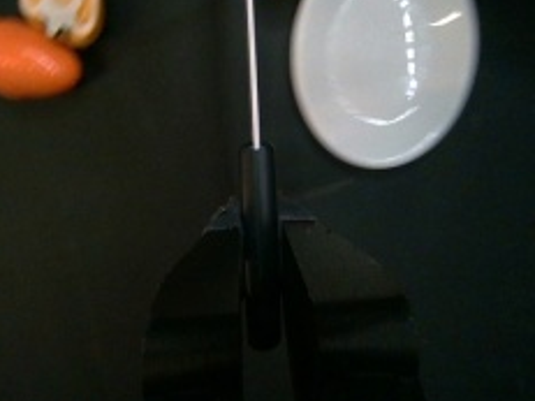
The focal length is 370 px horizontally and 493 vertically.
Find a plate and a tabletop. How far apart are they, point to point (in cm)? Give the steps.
Plate: at (397, 49), depth ≈ 21.4 cm
Tabletop: at (107, 225), depth ≈ 25.6 cm
Gap across the image ≈ 20.4 cm
Depth gap = 25.6 - 21.4 = 4.2 cm
Straight-line distance = √(gap across the image² + depth gap²) = √(20.4² + 4.2²) = 20.8 cm
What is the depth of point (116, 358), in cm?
26.4
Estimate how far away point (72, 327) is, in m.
0.266
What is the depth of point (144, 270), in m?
0.255
